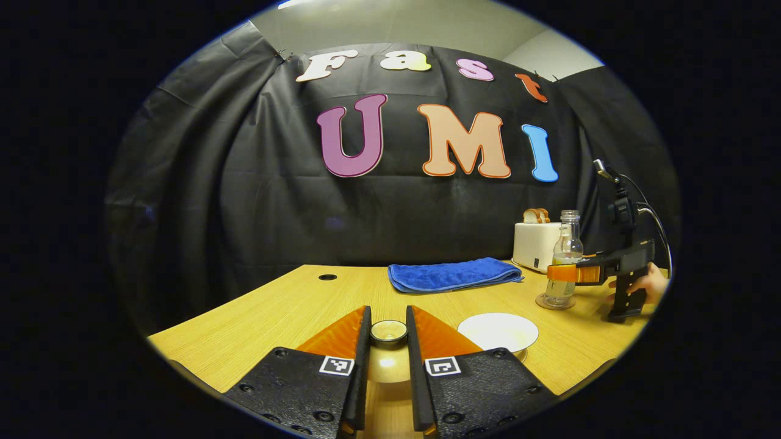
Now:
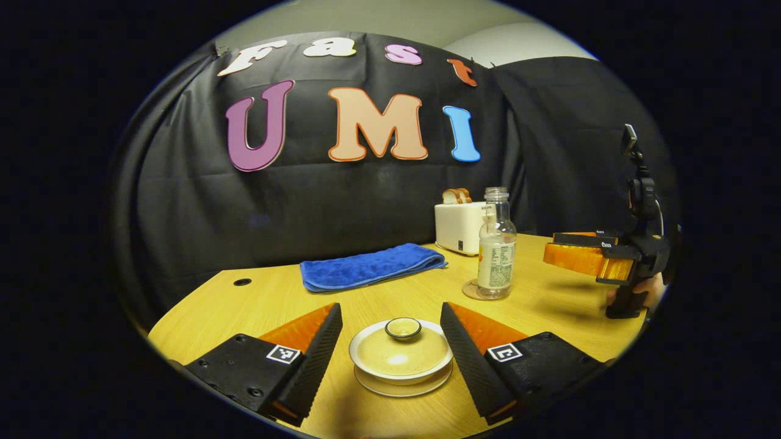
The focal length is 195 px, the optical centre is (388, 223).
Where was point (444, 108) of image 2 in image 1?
[523, 127]
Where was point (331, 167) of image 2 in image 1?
[423, 180]
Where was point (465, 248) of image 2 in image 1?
[540, 265]
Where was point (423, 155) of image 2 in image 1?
[507, 174]
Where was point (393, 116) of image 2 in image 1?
[478, 135]
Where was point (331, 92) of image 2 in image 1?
[420, 108]
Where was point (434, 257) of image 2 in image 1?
[513, 271]
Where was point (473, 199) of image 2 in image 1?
[551, 219]
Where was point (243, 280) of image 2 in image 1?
[328, 276]
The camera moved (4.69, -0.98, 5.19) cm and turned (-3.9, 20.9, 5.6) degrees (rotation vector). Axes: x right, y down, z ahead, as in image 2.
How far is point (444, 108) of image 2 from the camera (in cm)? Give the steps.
In image 1: (523, 127)
Lens distortion: too large to triangulate
Depth: about 63.9 cm
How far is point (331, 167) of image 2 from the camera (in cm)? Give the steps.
In image 1: (423, 180)
Lens distortion: too large to triangulate
Depth: about 54.9 cm
